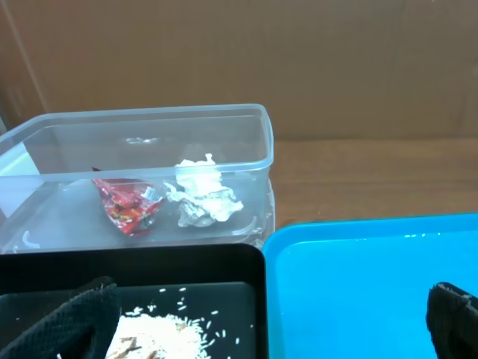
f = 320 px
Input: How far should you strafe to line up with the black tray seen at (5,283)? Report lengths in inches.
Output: left by 9.9 inches
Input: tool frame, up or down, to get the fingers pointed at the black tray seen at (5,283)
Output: down
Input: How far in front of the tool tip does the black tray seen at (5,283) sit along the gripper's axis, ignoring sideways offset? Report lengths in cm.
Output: around 15.6 centimetres
